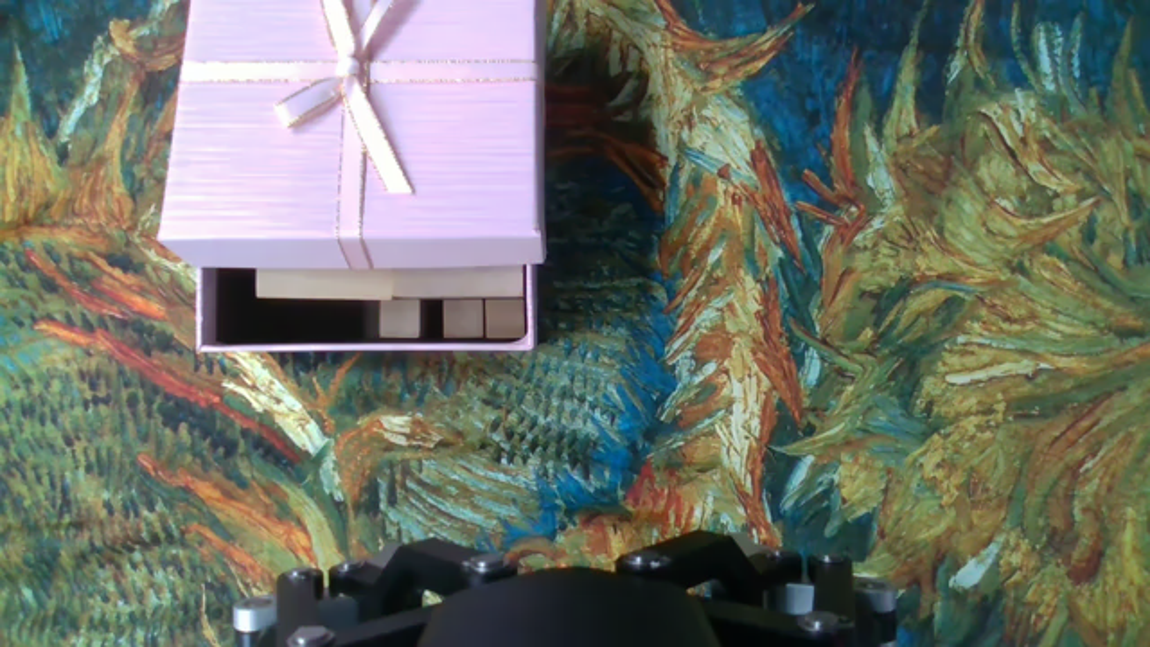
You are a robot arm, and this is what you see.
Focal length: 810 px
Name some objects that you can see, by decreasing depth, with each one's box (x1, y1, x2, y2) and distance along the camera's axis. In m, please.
- wooden block: [444, 300, 485, 340], 0.393 m
- wooden block: [485, 298, 526, 340], 0.392 m
- wooden block: [377, 300, 422, 340], 0.389 m
- wooden block: [394, 266, 525, 298], 0.364 m
- wooden block: [257, 270, 394, 300], 0.350 m
- pink gift box: [160, 0, 544, 350], 0.335 m

